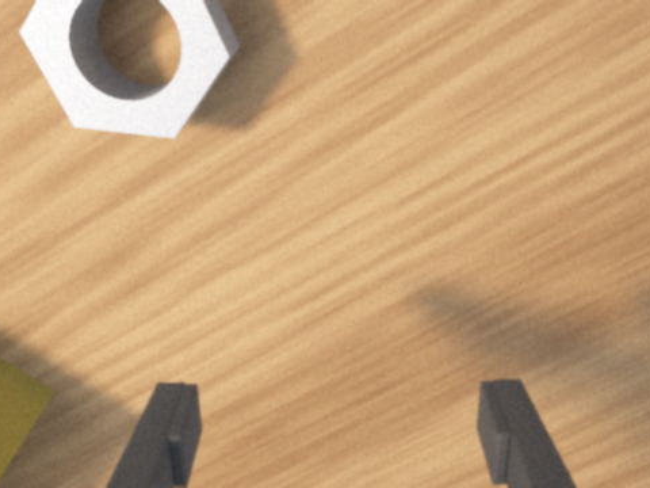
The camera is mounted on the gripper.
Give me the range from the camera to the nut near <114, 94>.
I'd estimate 160 mm.
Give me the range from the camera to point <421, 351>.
I'd estimate 204 mm.
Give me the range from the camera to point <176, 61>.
I'd estimate 174 mm.
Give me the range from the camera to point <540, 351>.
I'd estimate 203 mm.
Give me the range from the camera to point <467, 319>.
I'd estimate 200 mm.
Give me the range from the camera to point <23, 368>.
I'd estimate 207 mm.
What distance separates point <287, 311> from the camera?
It's about 199 mm away.
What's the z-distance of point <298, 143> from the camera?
Estimated at 181 mm.
